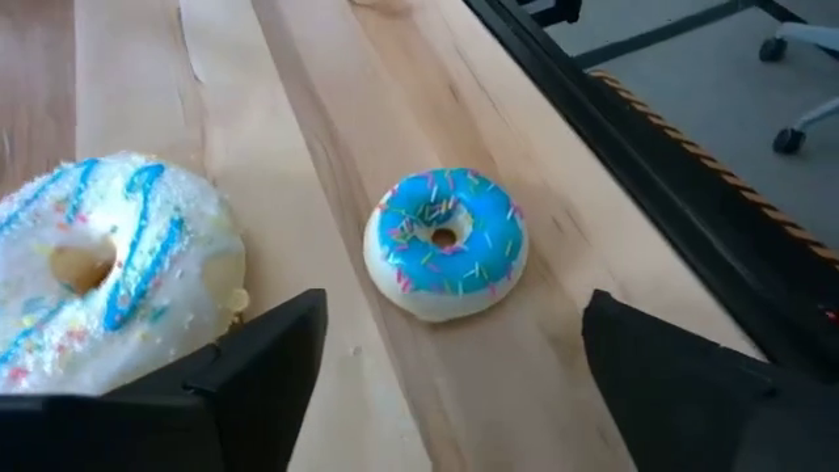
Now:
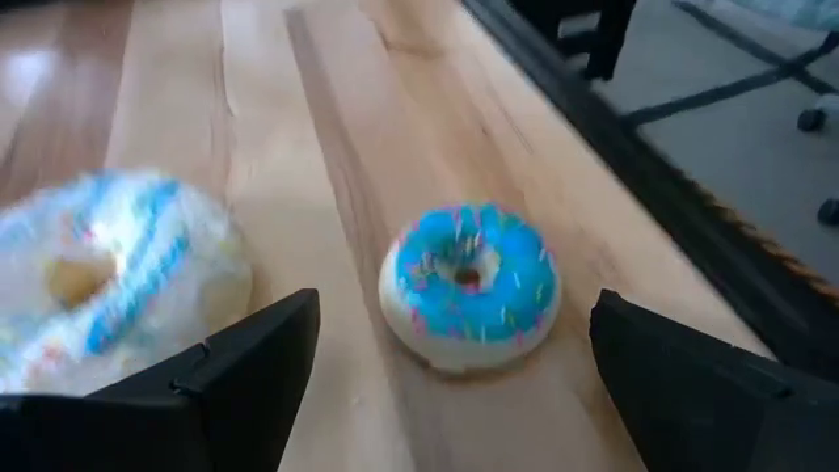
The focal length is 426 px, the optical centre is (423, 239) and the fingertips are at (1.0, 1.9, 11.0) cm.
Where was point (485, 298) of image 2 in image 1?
[461, 256]
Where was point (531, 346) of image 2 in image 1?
[503, 295]
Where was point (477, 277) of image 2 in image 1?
[453, 236]
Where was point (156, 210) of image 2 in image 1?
[147, 193]
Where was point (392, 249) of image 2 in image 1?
[373, 214]
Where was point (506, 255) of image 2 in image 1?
[478, 217]
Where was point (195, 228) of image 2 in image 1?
[188, 208]
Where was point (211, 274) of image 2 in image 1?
[210, 250]
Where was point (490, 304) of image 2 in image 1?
[466, 262]
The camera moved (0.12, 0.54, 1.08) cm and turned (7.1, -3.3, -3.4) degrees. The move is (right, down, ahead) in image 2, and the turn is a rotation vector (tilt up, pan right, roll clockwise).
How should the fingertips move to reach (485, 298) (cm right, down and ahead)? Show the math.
Same point in image 1: (461, 256)
Lens distortion: small
Without the rotation = (461, 256) rotated by (-7.1, 3.3, 3.4) degrees = (484, 313)
Shift in y = 313 - 298 = 15 px
Pixels from centre = 313 - 239 = 74 px
Depth = (focal length * move down - pixels from centre * move ahead) / shift = (426 * 0.54 - 74 * 1.08) / 15 = (230.04 - 79.92) / 15 = 150.12 / 15 = 10.0 cm
Right of the camera = (x - centre x) * depth / focal length = (485 - 423) * 10.0 / 426 = 1.5 cm
Down from the camera = (y - centre y) * depth / focal length = (298 - 239) * 10.0 / 426 = 1.4 cm
Offset = (right, down, depth) - fingertips = (1.5, 1.4, 10.0) - (1.0, 1.9, 11.0) = (0.5, -0.5, -1.0) cm
Between the fingers? yes
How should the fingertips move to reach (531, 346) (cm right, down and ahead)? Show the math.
Same point in image 1: (503, 295)
Lens distortion: small, but there's too little parallax to triangulate reliably
Depth: about 10.6 cm
Right of the camera = (x - centre x) * depth / focal length = (531 - 423) * 10.6 / 426 = 2.7 cm
Down from the camera = (y - centre y) * depth / focal length = (346 - 239) * 10.6 / 426 = 2.7 cm
Offset = (right, down, depth) - fingertips = (2.7, 2.7, 10.6) - (1.0, 1.9, 11.0) = (1.7, 0.8, -0.4) cm
Between the fingers? yes
